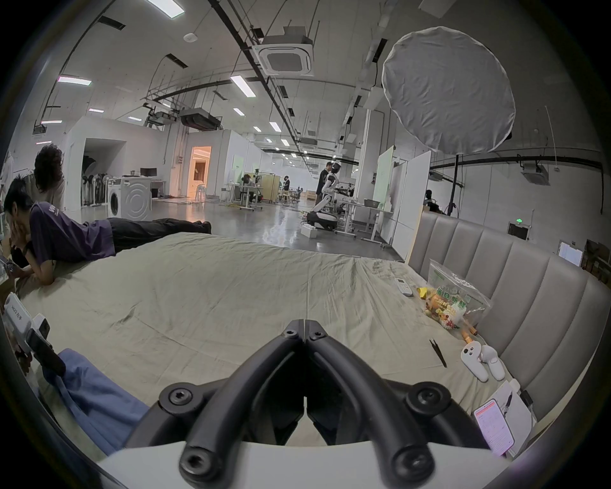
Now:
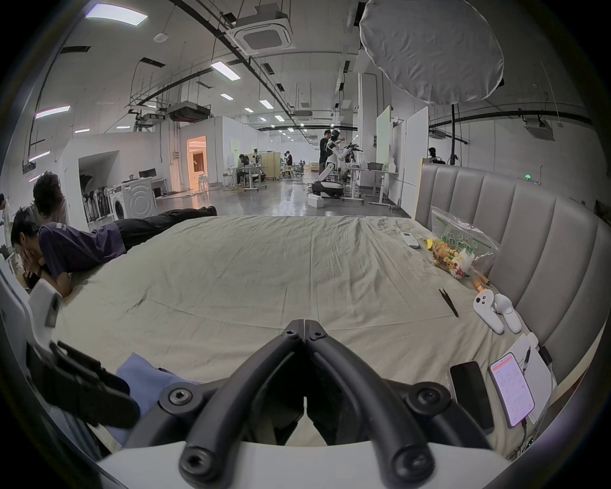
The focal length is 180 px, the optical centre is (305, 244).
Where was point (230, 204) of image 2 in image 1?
[224, 220]
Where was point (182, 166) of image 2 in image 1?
[183, 171]
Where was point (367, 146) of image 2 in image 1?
[366, 182]
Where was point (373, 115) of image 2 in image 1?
[376, 153]
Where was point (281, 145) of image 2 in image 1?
[282, 169]
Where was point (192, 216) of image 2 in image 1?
[186, 229]
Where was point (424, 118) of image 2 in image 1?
[425, 162]
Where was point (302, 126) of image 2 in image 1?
[305, 153]
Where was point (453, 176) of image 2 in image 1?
[452, 227]
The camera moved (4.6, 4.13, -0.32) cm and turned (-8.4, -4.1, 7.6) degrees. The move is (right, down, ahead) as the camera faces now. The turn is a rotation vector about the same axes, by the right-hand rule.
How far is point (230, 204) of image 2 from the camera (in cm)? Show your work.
Same point in image 1: (224, 220)
Lens distortion: too large to triangulate
Depth by eye ≈ 381.1 cm
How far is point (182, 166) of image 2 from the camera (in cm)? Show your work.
Same point in image 1: (183, 171)
Lens distortion: too large to triangulate
Depth by eye ≈ 595.8 cm
